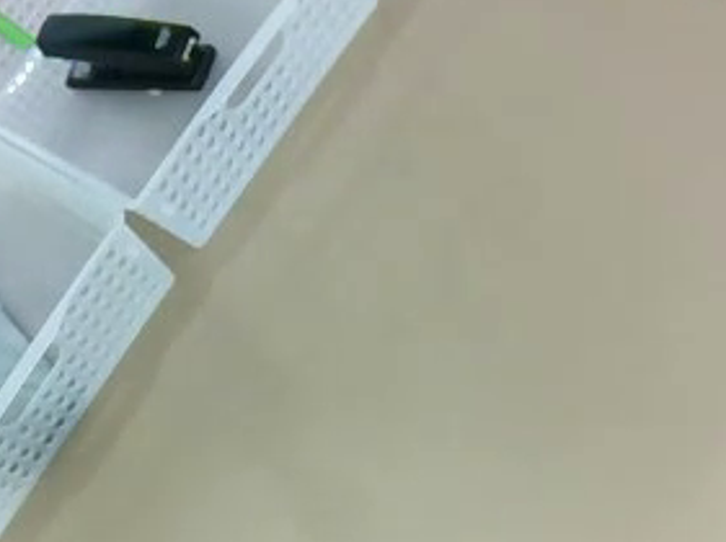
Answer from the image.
Query: Do you think the point at (613, 329) or the point at (334, 132) is closer to the camera?
Result: The point at (613, 329).
Query: From where this photo was taken, how far away is the point at (236, 259), in cm? Roughly is fine.
Result: 53 centimeters.
Query: Say whether the point at (530, 375) sits closer to the lens than the point at (127, 434) does.
Result: Yes.
Query: What's the straight distance from the point at (530, 375) over to the point at (334, 132), in cm? Roughly is fine.
Result: 19 centimeters.
Query: What depth does the camera see the point at (169, 336) at, in cm? Roughly is fine.
Result: 52 centimeters.
Query: From the camera, how far is the point at (3, 326), in cm? Roughly is fine.
Result: 58 centimeters.
Query: what's the real distance the point at (169, 336) to the point at (613, 329)
Measure in cm. Roughly is fine.
Result: 25 centimeters.
